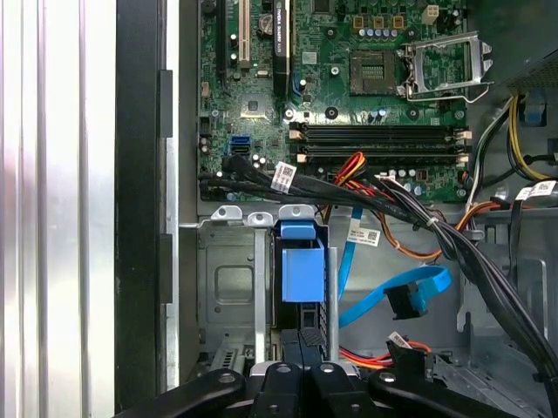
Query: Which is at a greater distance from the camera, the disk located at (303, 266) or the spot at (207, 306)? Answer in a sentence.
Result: Of the disk located at (303, 266) and the spot at (207, 306), the one farther from the camera is the spot at (207, 306).
